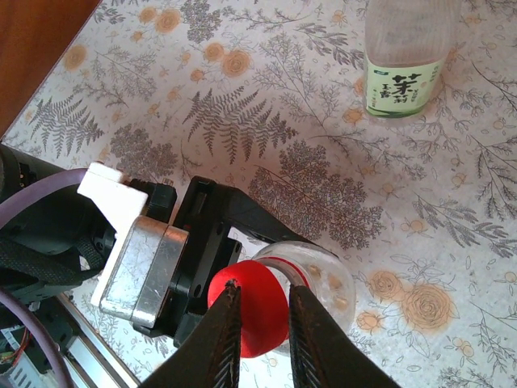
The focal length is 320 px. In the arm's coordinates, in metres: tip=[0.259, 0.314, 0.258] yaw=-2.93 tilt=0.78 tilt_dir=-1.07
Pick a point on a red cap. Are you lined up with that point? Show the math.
Red cap: at (257, 316)
Going straight down, the gripper lands at: (269, 301)
Offset right in the image: about -0.004 m
Offset up in the image: about -0.004 m
Image right, in the arm's axes = (cos(yaw), sin(yaw)) = (cos(-2.93), sin(-2.93)) = (-0.978, -0.210)
Image up, in the arm's axes = (-sin(yaw), cos(yaw)) = (0.210, -0.978)
Move = offset right * image right + offset up * image up = -0.004 * (-0.978, -0.210) + (-0.004) * (0.210, -0.978) = (0.003, 0.005) m
Goal = tip + move = (0.259, 0.314) + (0.003, 0.005) = (0.262, 0.319) m
Length of the move = sqrt(0.003^2 + 0.005^2) = 0.006 m
Lined up (within 0.02 m)? 0.006 < 0.02, so yes
